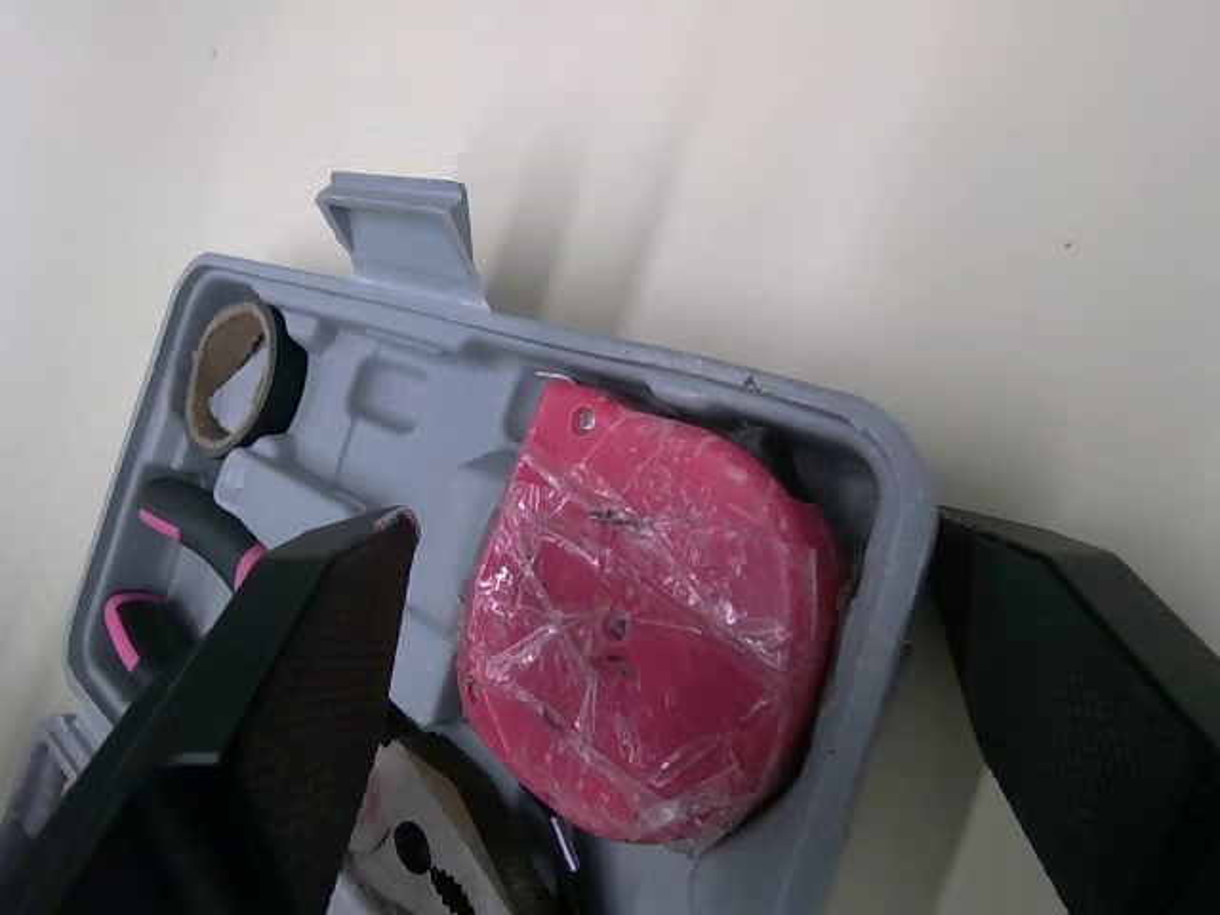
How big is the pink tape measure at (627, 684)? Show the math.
Actual size ≈ 5.5 cm
Edges: (577, 826), (718, 435)
Apparent size = √((718 - 577)² + (826 - 435)²) = 416 px
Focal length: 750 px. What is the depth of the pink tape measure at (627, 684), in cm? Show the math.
Depth = focal length · actual size / apparent size = 750 · 5.5 / 416 = 9.9 cm
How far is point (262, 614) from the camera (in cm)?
6.7
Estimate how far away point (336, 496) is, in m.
0.156
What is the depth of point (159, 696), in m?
0.061
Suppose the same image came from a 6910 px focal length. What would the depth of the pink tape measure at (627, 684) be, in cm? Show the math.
Depth = focal length · actual size / apparent size = 6910 · 5.5 / 416 = 91.4 cm
